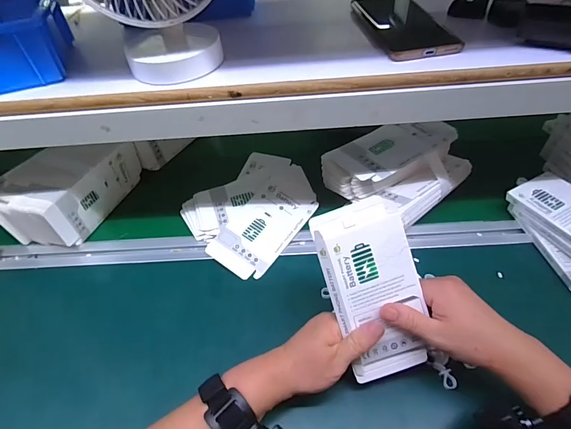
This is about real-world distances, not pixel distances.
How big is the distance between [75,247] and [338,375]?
42.0 cm

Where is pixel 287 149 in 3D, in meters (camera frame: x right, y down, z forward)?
(0.003, -0.110, 0.597)

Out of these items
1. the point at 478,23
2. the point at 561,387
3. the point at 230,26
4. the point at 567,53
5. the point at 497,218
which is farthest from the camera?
the point at 497,218

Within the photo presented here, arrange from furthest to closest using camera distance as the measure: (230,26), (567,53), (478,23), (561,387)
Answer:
1. (230,26)
2. (478,23)
3. (567,53)
4. (561,387)

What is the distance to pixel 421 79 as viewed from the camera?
0.342 m

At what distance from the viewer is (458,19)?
432mm

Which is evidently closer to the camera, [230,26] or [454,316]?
[454,316]

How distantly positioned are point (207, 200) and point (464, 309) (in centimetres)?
37.1

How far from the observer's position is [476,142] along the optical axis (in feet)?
2.170

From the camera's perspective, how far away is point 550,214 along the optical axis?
17.95 inches

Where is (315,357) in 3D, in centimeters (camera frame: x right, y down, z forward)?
(2.8, 13.3, 32.8)

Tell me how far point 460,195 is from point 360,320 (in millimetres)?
491

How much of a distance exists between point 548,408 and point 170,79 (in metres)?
0.456

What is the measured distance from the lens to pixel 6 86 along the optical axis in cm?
36.6

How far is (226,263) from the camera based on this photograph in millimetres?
481

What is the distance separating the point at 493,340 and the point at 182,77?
1.277ft

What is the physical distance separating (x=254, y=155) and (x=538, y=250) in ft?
1.475

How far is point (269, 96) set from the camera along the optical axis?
355mm

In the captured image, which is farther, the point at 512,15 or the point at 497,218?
the point at 497,218

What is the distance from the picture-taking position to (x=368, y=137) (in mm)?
520

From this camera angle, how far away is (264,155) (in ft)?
2.074

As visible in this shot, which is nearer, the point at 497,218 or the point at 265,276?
the point at 265,276

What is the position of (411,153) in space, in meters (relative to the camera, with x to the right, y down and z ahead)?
(0.171, -0.083, 0.481)
